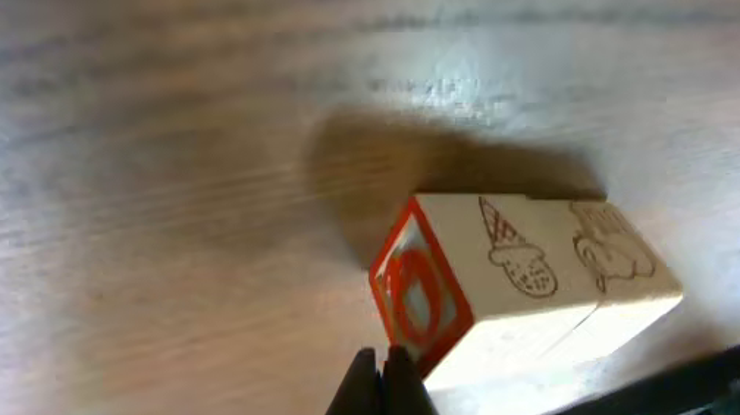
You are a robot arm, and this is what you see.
From where this photo was taken, how far away is pixel x=727, y=24, in cm? Round it.
9

Distance of pixel x=704, y=408 relative to pixel x=599, y=219, in cm? Round it.
36

depth of pixel x=708, y=406
I need it in cm. Round it.
36

Depth ordering question: pixel x=599, y=219 in front of pixel x=480, y=289 relative to the camera?
No.

How far from the camera would you say pixel x=253, y=25 is, in cm? Round it.
6

Between pixel x=253, y=25 and pixel x=708, y=406, how far is it, in cm? Round it.
45

Please tell me the depth of pixel x=704, y=408 as seen from the camera. I need it in cm. Round it.
36

Pixel x=43, y=159 is how far from the camera, in cm? Round it.
7

